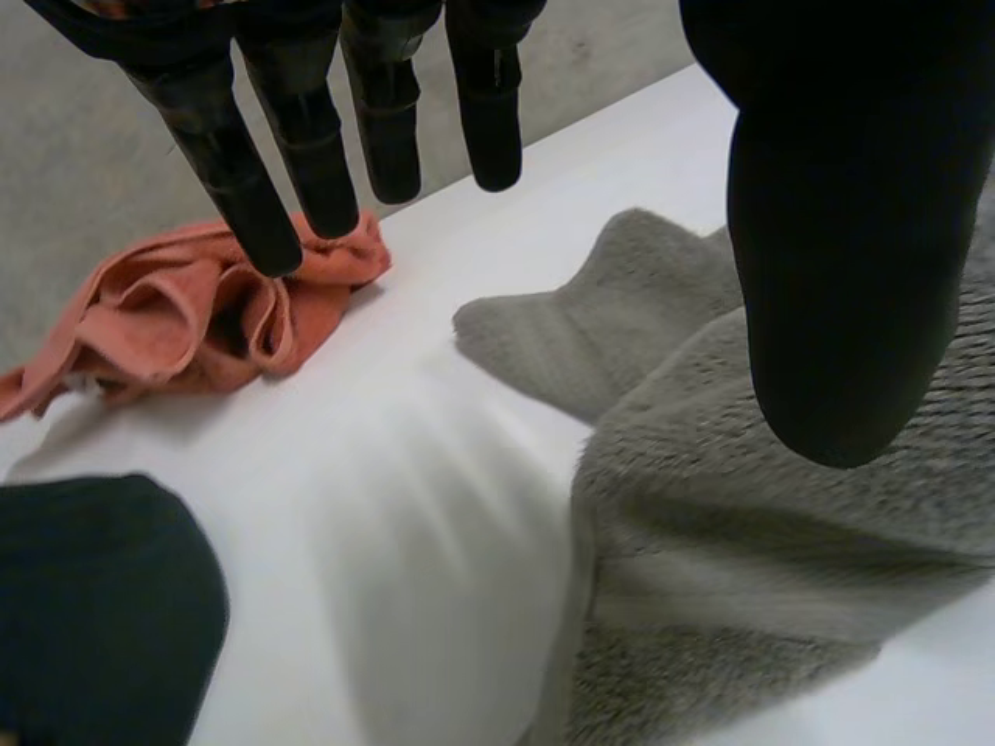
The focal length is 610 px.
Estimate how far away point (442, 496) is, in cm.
26.7
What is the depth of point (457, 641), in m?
0.207
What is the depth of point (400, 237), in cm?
59.0
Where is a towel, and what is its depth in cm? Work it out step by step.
Location: (174, 317)
Endpoints: (180, 228), (202, 392)
Size in the image = √((202 - 180)² + (392 - 228)²) = 165 px
Actual size ≈ 11.6 cm
Distance = focal length × actual size / size in the image = 610 × 11.6 / 165 = 42.9 cm
